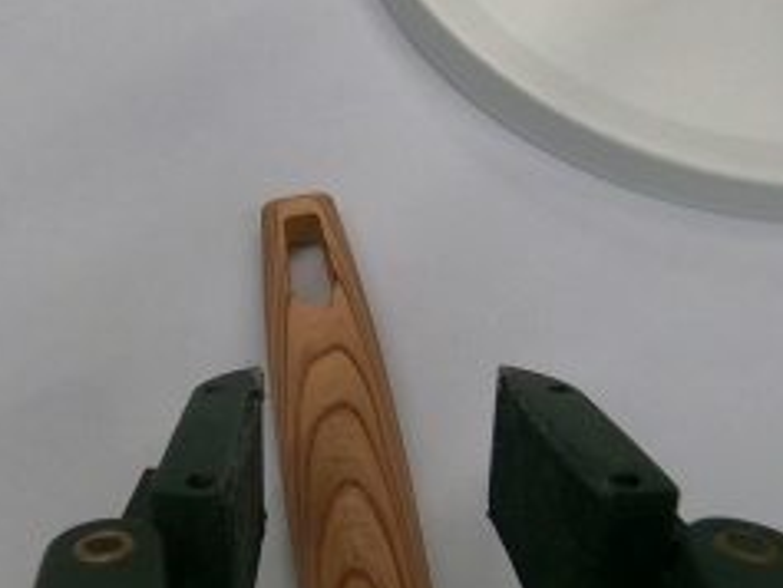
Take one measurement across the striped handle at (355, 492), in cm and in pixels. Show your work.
Real size ≈ 2.5 cm
Edges: (284, 505), (411, 483)
Size in pixels = √((411 - 284)² + (505 - 483)²) = 129 px
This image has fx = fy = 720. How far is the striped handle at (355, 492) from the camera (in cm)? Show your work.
Depth = focal length · real size / size in pixels = 720 · 2.5 / 129 = 14.0 cm
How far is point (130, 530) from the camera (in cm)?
7.3
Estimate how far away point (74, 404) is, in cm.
14.8
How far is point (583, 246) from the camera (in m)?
0.159
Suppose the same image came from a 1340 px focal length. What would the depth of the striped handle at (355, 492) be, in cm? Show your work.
Depth = focal length · real size / size in pixels = 1340 · 2.5 / 129 = 26.0 cm
